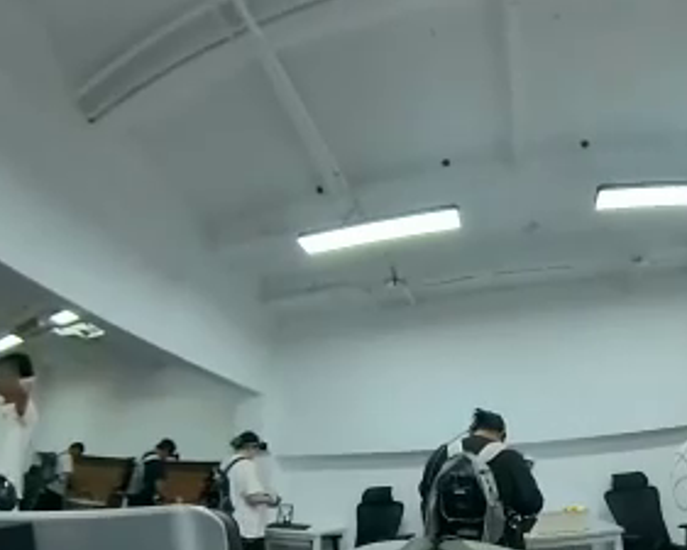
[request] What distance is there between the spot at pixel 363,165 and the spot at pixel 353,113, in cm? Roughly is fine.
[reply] 43 cm
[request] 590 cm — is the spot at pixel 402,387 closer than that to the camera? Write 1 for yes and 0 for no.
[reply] 1
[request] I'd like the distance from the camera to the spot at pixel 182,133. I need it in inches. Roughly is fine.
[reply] 108 in
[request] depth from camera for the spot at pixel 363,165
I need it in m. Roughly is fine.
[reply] 2.84 m
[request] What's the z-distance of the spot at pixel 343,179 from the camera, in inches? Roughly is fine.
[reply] 97 in
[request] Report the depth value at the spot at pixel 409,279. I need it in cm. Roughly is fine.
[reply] 347 cm
